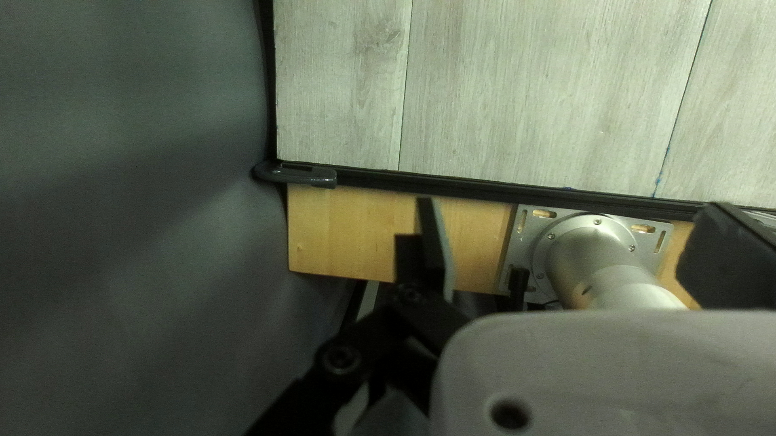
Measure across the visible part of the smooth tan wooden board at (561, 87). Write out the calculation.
True size ≈ 30.3 cm
Edges: (407, 75), (681, 98)
Size in pixels = √((681 - 407)² + (98 - 75)²) = 275 px
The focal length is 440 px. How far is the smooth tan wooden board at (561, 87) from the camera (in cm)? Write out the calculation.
Depth = focal length × true size / size in pixels = 440 × 30.3 / 275 = 48.5 cm
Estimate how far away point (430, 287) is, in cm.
11.0
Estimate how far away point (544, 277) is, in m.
0.565
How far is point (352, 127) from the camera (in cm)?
53.2
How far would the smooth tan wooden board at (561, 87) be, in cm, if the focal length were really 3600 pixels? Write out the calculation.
Depth = focal length × true size / size in pixels = 3600 × 30.3 / 275 = 396.7 cm
